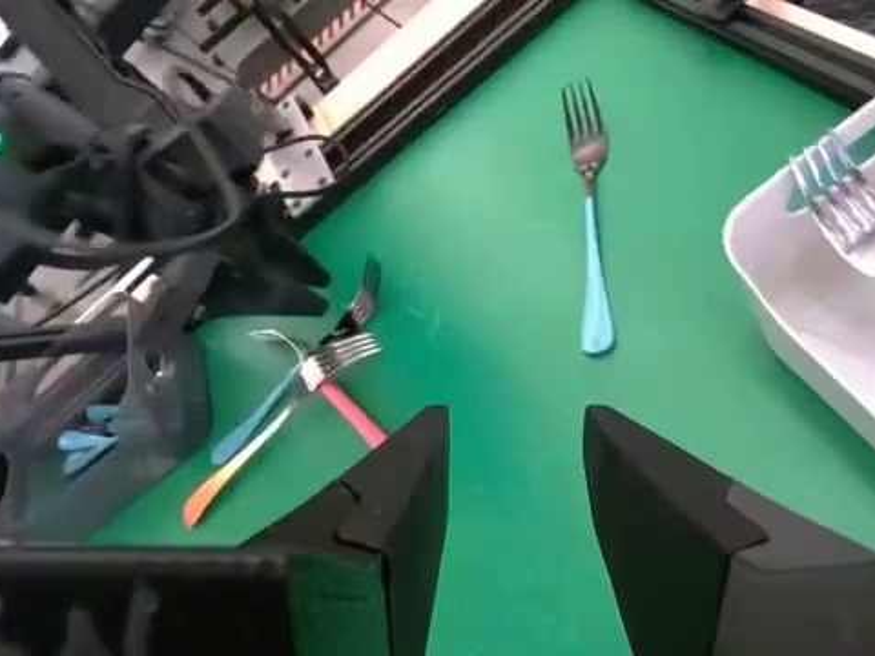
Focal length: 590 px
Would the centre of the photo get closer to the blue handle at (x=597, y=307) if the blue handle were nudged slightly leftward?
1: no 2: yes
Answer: 2
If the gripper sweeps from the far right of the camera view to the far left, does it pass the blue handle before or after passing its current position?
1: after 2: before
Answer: 2
